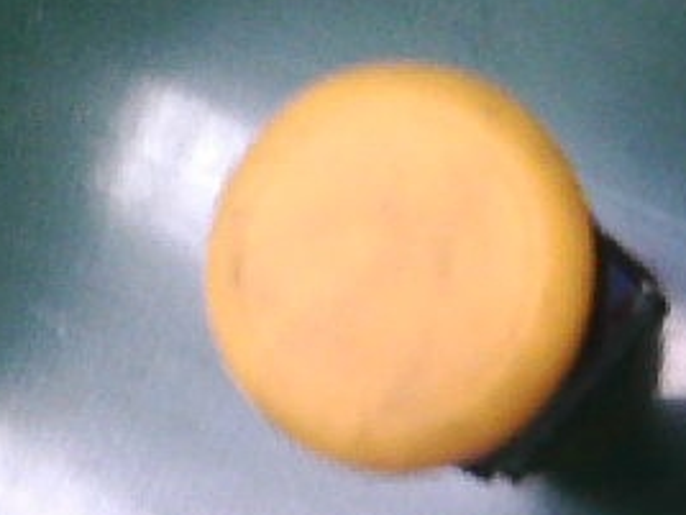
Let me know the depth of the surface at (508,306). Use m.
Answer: roughly 0.102 m
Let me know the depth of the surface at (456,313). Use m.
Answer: roughly 0.103 m
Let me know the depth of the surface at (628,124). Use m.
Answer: roughly 0.189 m
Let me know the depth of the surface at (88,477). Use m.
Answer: roughly 0.206 m
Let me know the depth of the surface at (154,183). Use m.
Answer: roughly 0.210 m
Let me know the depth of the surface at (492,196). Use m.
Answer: roughly 0.104 m
